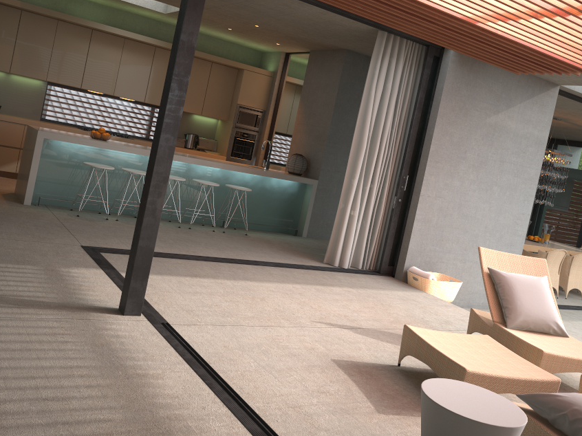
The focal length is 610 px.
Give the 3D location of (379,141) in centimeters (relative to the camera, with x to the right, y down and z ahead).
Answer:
(109, -95, 747)

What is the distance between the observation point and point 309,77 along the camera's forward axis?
388 inches

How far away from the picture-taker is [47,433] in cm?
254

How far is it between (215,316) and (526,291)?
2625 mm

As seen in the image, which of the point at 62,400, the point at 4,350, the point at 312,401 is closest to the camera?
the point at 62,400

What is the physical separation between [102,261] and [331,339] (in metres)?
2.14

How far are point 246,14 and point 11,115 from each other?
4.13 meters

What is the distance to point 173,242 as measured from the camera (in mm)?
6871

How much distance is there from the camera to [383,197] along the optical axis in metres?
7.69

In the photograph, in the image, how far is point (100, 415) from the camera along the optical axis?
2.78 metres

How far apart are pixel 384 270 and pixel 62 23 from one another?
19.8 ft

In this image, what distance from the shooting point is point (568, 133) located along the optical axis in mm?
14211

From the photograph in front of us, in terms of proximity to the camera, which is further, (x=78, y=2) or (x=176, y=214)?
(x=78, y=2)

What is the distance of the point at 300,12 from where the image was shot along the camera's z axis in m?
7.18

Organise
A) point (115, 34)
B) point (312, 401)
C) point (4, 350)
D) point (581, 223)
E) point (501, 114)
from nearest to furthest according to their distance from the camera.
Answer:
point (4, 350) → point (312, 401) → point (501, 114) → point (115, 34) → point (581, 223)

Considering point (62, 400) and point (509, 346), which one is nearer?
point (62, 400)

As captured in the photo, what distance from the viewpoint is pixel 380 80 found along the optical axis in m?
7.34

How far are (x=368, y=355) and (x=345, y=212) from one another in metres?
3.15

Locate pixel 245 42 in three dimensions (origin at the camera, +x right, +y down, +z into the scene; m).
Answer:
(-0.81, -3.10, 10.55)

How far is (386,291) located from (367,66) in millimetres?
4060

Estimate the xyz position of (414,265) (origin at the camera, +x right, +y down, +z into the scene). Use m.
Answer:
(1.54, 0.58, 7.71)

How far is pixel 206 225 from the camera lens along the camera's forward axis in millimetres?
8559

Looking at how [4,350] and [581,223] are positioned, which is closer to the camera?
[4,350]
